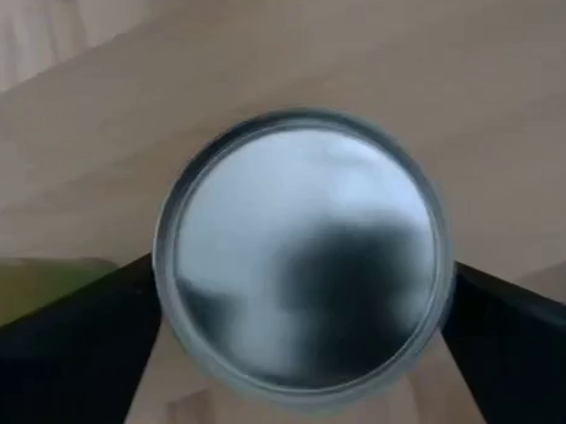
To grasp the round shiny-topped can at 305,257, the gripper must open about 3 inches.
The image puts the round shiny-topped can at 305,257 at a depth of 4 inches.
